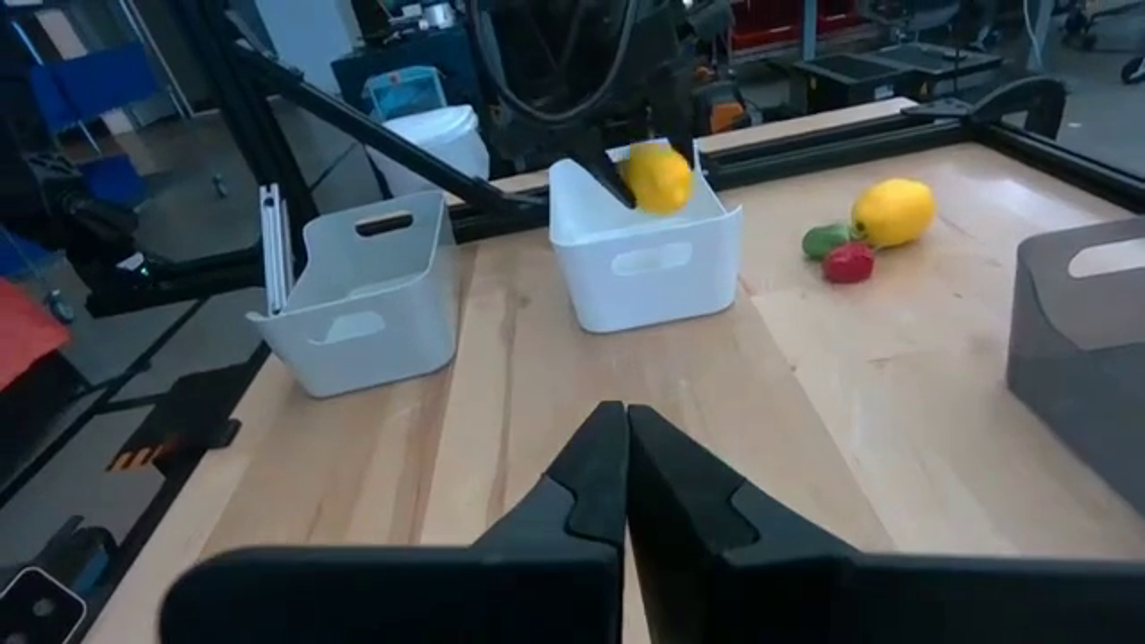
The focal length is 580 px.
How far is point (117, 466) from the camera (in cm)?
185.1
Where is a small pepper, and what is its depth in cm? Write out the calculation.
Position in the image: (848, 262)
Opposite edges: (822, 267), (873, 259)
Apparent span = √((873 - 822)² + (267 - 259)²) = 52 px
True span ≈ 3.7 cm
Depth = focal length × true span / apparent span = 580 × 3.7 / 52 = 41.3 cm
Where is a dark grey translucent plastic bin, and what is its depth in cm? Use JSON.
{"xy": [1076, 365], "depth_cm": 26.8}
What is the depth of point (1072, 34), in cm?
339.6
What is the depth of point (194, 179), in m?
4.392
